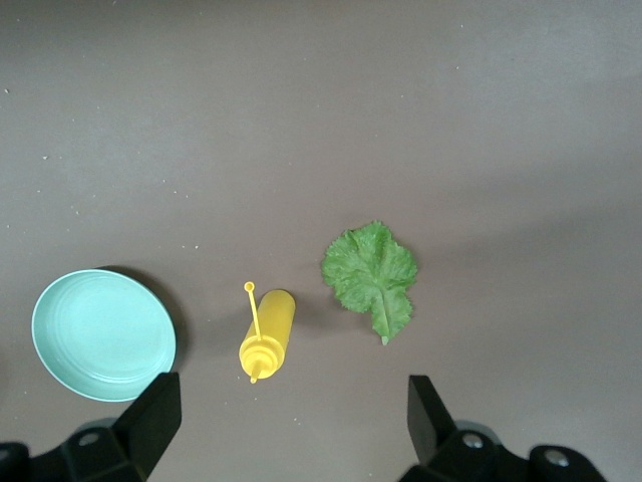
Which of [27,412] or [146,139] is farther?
[27,412]

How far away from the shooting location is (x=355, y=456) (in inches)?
23.41

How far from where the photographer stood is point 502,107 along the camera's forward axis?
0.475 m

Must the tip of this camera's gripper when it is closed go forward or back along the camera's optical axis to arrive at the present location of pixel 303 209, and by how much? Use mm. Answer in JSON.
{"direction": "forward", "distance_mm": 345}

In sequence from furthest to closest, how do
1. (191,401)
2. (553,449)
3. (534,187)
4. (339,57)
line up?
(191,401), (534,187), (339,57), (553,449)

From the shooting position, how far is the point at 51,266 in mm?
534

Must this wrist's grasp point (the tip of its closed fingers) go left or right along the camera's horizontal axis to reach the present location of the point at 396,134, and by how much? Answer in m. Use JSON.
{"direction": "right", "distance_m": 0.102}

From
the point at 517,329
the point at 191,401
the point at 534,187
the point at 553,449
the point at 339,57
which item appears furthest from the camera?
the point at 191,401

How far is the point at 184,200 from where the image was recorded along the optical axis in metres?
0.509

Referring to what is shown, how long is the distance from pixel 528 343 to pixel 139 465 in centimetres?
55.6

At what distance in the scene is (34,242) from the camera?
1.728ft

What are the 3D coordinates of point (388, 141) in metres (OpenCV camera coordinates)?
(0.082, -0.127, 0.487)

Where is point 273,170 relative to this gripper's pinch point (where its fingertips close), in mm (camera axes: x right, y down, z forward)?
(-54, -152, 334)

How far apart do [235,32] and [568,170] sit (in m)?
0.448

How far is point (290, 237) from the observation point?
51.8 centimetres

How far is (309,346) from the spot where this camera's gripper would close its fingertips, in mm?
400

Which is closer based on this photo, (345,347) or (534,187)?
(534,187)

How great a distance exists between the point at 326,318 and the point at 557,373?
34.3 centimetres

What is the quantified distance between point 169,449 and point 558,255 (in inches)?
25.12

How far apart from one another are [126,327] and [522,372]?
0.568m

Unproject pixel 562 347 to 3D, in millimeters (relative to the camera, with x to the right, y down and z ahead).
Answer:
(338, 149, 546)

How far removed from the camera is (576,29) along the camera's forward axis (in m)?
0.454

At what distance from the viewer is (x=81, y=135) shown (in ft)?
1.616

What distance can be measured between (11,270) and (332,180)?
1.524 ft

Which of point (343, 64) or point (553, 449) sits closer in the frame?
point (553, 449)

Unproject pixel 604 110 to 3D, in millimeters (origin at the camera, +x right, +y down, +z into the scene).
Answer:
(346, -162, 473)

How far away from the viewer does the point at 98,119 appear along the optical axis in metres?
0.488
